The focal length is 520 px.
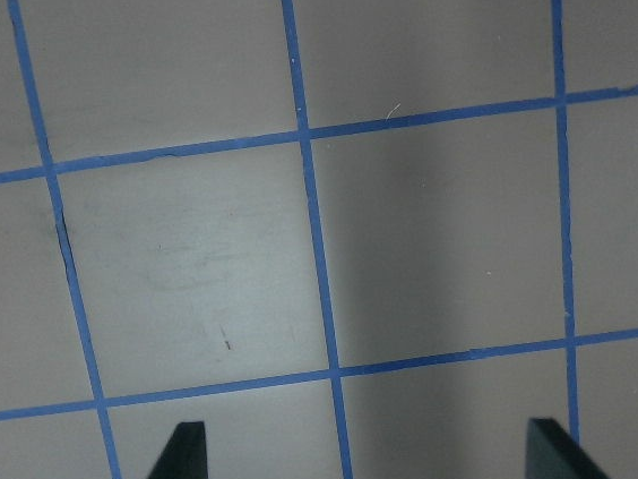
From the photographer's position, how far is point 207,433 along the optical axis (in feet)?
1.772

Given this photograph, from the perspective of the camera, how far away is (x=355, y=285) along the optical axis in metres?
0.514

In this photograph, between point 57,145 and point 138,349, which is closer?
point 57,145

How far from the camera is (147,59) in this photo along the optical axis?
1.555 ft

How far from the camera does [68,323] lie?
1.698 ft

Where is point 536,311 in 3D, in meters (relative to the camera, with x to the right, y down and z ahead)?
(0.217, 0.072, 0.520)

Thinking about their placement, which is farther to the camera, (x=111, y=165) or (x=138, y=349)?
(x=138, y=349)

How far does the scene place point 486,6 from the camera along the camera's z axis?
1.537 ft

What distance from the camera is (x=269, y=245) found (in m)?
0.506

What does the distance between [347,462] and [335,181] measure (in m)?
0.294

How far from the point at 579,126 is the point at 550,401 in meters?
0.278

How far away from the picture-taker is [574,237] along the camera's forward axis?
507 millimetres

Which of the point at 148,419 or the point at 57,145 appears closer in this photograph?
the point at 57,145

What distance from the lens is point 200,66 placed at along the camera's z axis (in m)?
0.475

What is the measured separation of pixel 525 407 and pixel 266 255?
0.310m

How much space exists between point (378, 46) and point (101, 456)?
493mm

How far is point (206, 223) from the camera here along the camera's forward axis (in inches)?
19.74

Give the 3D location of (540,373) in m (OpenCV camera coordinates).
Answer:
(0.226, 0.136, 0.532)

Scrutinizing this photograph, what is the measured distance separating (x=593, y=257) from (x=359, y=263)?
230 millimetres

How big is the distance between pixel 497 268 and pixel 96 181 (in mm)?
393

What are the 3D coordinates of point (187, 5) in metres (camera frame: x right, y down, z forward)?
(-0.117, -0.208, 0.466)
